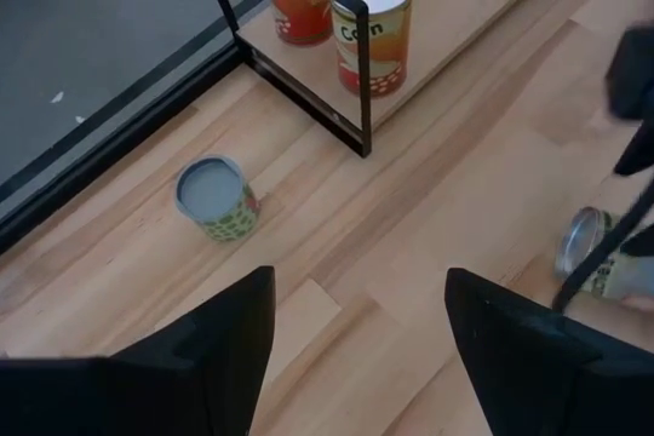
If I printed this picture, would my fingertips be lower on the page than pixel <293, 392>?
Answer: no
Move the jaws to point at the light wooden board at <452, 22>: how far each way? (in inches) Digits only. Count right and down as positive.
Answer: 5, -4
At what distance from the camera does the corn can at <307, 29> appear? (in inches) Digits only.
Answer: 16
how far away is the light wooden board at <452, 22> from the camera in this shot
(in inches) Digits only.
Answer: 16
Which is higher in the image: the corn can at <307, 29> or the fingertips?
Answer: the corn can at <307, 29>
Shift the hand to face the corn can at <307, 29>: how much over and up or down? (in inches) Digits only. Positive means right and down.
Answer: -1, -4
